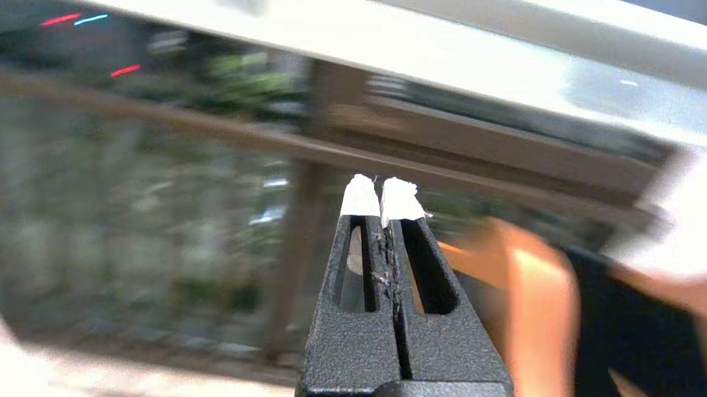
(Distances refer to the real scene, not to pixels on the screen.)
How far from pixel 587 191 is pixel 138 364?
1.263m

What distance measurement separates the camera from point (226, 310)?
1088 mm

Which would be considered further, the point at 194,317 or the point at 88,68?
the point at 194,317

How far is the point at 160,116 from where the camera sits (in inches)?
28.87

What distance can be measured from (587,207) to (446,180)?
0.313 m

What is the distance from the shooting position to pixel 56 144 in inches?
31.83

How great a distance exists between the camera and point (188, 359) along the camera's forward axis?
3.720ft

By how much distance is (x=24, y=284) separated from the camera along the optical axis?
3.379 feet

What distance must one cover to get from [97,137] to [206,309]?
0.534m

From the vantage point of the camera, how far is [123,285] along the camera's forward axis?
3.422 ft

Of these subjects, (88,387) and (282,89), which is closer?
(282,89)

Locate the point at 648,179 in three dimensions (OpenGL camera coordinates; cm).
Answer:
(62.2, 4.0, -85.0)

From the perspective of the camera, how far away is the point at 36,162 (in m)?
0.832

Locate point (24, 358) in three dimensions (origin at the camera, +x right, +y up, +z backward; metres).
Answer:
(-0.912, -0.445, -1.066)

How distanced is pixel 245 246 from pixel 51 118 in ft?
1.555

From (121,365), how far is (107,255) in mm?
368

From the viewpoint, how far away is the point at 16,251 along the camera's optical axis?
3.171 feet

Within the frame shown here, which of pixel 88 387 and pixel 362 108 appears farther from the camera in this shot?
pixel 88 387

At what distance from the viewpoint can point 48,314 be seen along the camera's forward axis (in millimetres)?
1100

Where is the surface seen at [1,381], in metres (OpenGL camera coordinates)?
(-0.954, -0.498, -1.041)

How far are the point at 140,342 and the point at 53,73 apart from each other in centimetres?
79.0
